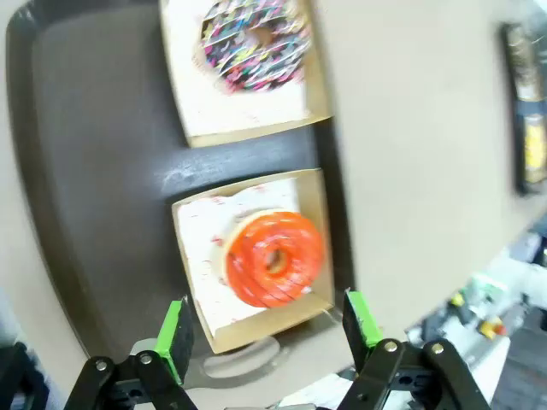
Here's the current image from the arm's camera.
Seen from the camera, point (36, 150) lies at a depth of 8 inches.
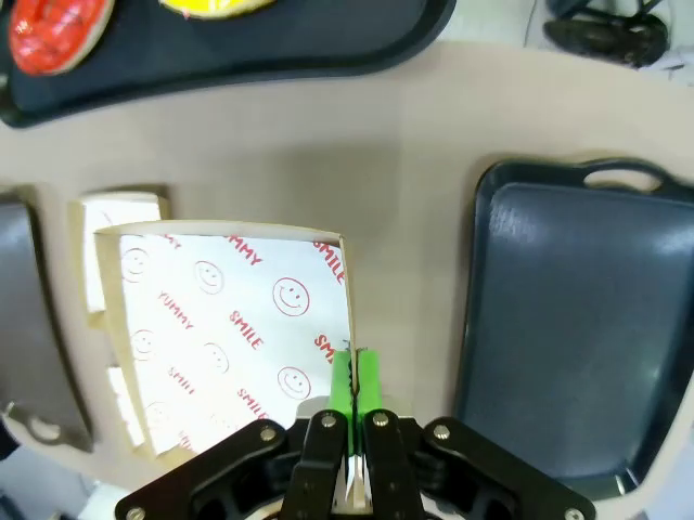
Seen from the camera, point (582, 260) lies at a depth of 12 inches.
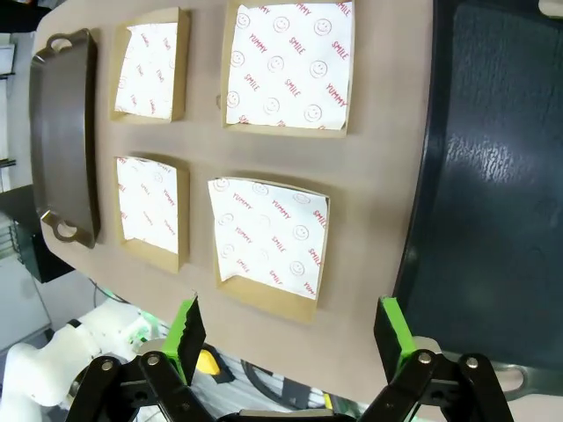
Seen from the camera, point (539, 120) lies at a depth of 8 inches.
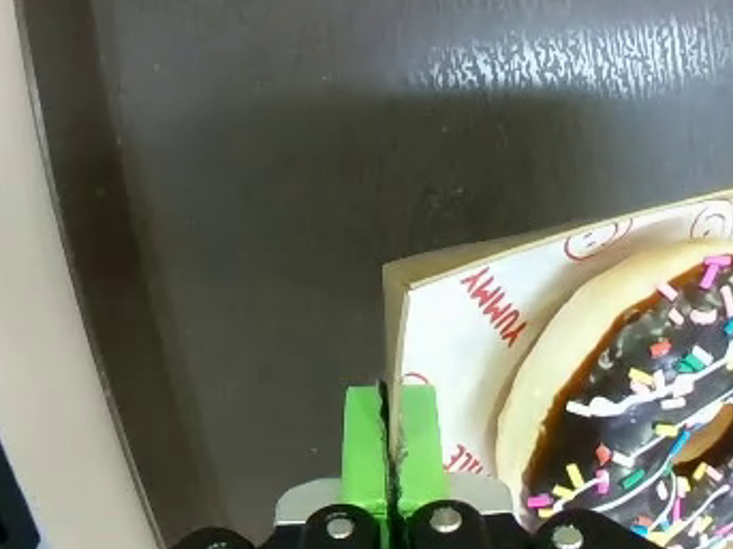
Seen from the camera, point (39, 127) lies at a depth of 9 inches.
